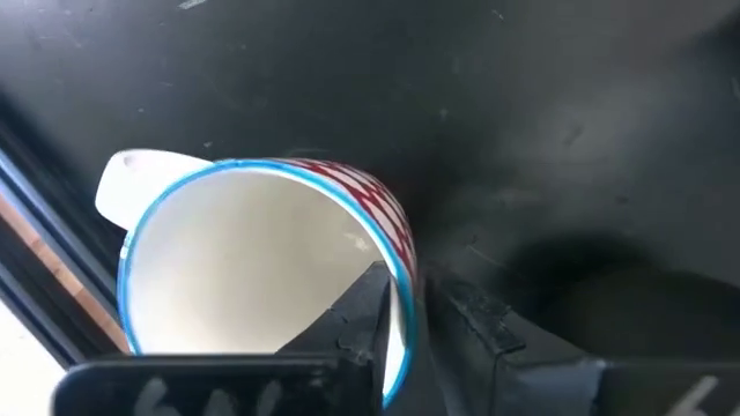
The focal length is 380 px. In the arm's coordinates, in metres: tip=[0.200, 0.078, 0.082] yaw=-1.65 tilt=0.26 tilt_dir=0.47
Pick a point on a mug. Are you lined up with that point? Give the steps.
Mug: at (222, 281)
Spot straight below the gripper: (407, 276)
Gap right in the picture ≈ -0.067 m
Gap up in the picture ≈ -0.008 m
Picture right, in the arm's axes = (cos(yaw), sin(yaw)) = (cos(-1.65), sin(-1.65)) = (-0.079, -0.997)
Picture up, in the arm's axes = (-sin(yaw), cos(yaw)) = (0.997, -0.079)
Move = gap right * picture right + gap up * picture up = -0.067 * (-0.079, -0.997) + (-0.008) * (0.997, -0.079) = (-0.003, 0.067) m
New position = tip + move = (0.200, 0.078) + (-0.003, 0.067) = (0.197, 0.145) m
Distance to move = sqrt((-0.003)^2 + 0.067^2) = 0.067 m
Lined up (within 0.02 m)? 0.067 >= 0.02, so no
